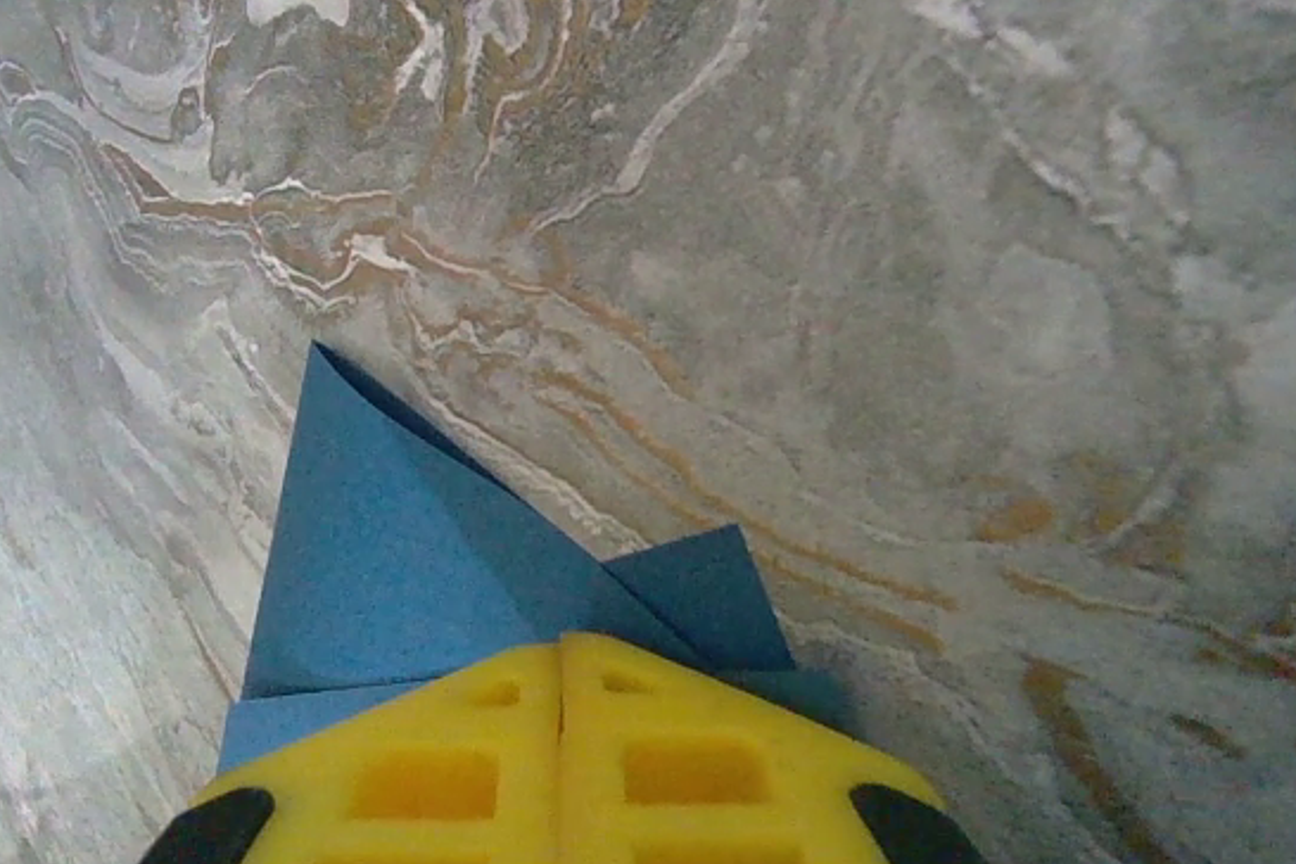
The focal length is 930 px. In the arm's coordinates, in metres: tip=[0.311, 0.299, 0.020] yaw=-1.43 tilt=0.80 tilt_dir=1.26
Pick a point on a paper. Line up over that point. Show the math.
Paper: pixel (418, 563)
Spot straight below the gripper: (583, 674)
Error right in the picture ~ -0.024 m
Error up in the picture ~ 0.006 m
Picture right, in the arm's axes = (cos(yaw), sin(yaw)) = (cos(-1.43), sin(-1.43)) = (0.140, -0.990)
Picture up, in the arm's axes = (-sin(yaw), cos(yaw)) = (0.990, 0.140)
Move = error right * picture right + error up * picture up = -0.024 * (0.140, -0.990) + 0.006 * (0.990, 0.140) = (0.003, 0.025) m
Goal = tip + move = (0.311, 0.299) + (0.003, 0.025) = (0.314, 0.324) m
Length of the move = sqrt(0.003**2 + 0.025**2) = 0.025 m
Lined up before moving (within 0.02 m)? 0.025 >= 0.02, so no
